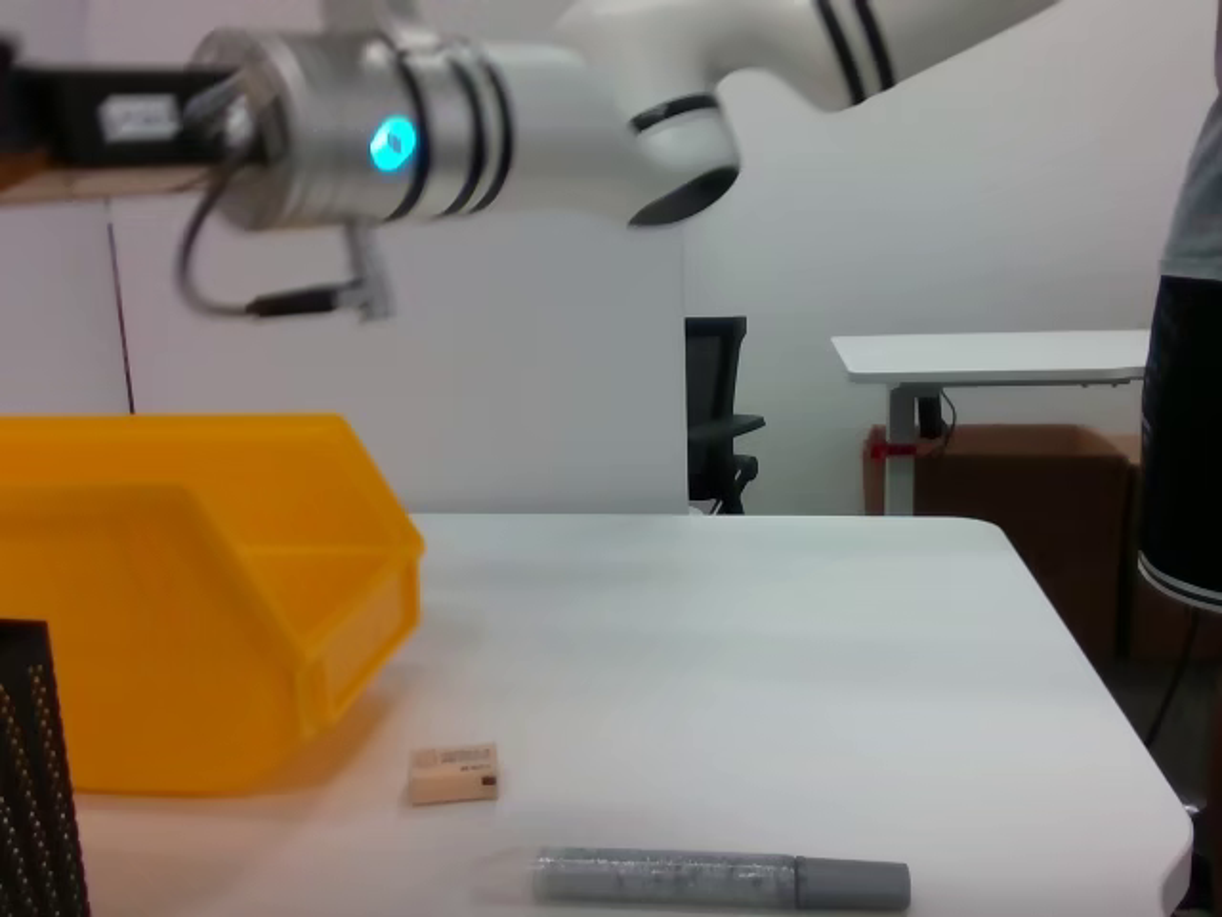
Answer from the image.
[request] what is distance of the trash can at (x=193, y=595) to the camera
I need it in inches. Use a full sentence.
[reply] From the lens, the trash can at (x=193, y=595) is about 15.6 inches away.
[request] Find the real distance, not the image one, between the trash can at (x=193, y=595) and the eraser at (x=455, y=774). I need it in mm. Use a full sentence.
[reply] A straight line from the trash can at (x=193, y=595) to the eraser at (x=455, y=774) would be 110 millimeters long.
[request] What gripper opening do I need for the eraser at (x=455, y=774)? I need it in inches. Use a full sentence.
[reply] Measured across, the eraser at (x=455, y=774) comes to 0.8 inches.
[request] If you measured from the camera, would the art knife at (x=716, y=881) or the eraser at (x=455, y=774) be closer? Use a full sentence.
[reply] Of the art knife at (x=716, y=881) and the eraser at (x=455, y=774), nearest the camera position is the art knife.
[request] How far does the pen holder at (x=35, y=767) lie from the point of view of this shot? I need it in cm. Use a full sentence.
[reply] The distance from the camera to the pen holder at (x=35, y=767) is 28.1 centimeters.
